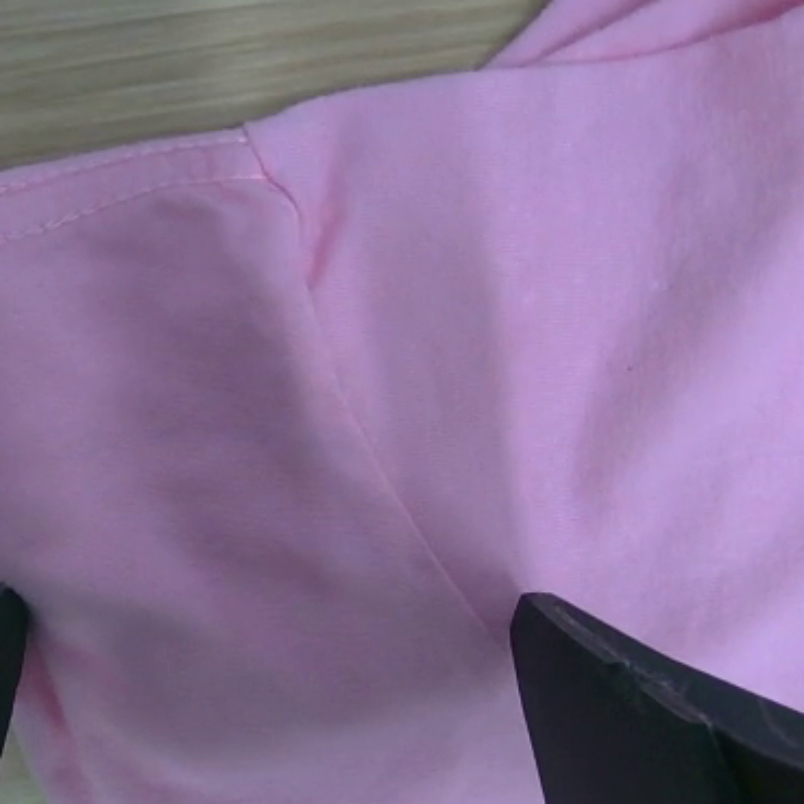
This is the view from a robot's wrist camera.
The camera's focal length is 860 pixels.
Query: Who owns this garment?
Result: I can't tell from the photo who owns it.
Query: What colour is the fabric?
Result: The fabric is pink.
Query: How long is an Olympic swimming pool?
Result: An Olympic swimming pool is 50 metres long.
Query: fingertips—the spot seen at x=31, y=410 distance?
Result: 5.3 cm in a straight line.
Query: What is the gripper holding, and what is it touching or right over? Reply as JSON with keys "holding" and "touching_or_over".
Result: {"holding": null, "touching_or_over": "stitched cloth"}
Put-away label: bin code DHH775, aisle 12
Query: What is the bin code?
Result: DHH775
